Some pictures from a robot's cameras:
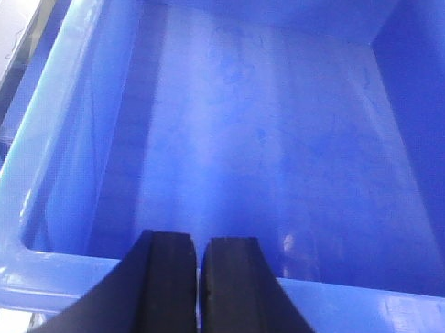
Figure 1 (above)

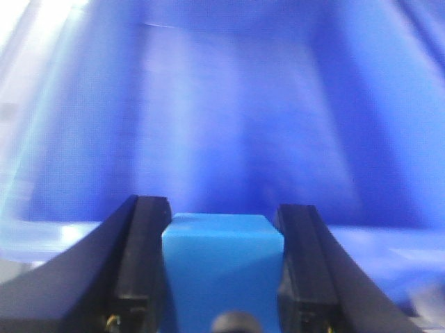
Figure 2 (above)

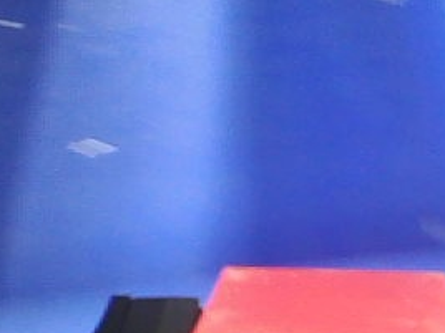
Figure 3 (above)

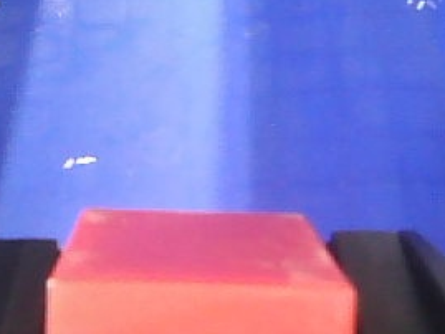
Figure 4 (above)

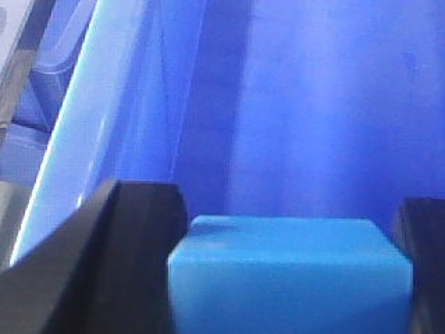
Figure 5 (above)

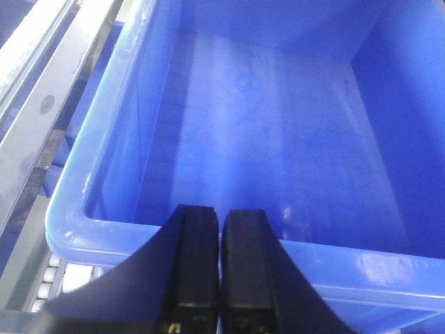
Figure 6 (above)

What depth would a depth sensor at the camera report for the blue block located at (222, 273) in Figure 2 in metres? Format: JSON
{"estimate_m": 0.094}

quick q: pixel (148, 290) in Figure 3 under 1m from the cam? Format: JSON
{"estimate": true}

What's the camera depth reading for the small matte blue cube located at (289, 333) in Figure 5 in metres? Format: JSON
{"estimate_m": 0.099}

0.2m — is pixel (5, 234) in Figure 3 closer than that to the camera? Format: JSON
{"estimate": false}

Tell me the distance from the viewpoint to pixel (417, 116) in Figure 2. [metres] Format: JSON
{"estimate_m": 0.326}

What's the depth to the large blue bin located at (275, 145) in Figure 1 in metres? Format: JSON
{"estimate_m": 0.459}

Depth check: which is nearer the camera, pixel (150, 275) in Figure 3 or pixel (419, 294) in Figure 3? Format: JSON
{"estimate": "pixel (419, 294) in Figure 3"}

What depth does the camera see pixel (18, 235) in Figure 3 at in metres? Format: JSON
{"estimate_m": 0.480}

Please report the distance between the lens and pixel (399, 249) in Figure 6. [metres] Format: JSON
{"estimate_m": 0.379}

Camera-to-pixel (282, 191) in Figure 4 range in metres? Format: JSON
{"estimate_m": 0.421}

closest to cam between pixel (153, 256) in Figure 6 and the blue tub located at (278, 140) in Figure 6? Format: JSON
{"estimate": "pixel (153, 256) in Figure 6"}

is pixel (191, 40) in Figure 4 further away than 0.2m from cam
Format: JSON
{"estimate": true}

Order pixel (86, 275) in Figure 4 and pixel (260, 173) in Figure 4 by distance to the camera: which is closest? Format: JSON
{"estimate": "pixel (86, 275) in Figure 4"}

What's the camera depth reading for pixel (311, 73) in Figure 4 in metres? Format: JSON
{"estimate_m": 0.464}

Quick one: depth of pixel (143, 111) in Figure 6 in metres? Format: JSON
{"estimate_m": 0.315}

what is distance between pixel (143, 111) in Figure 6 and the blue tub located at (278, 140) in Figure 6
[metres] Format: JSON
{"estimate_m": 0.207}

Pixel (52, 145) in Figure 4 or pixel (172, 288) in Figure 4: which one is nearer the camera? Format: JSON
{"estimate": "pixel (172, 288) in Figure 4"}

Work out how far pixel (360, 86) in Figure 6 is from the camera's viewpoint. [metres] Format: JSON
{"estimate_m": 0.557}

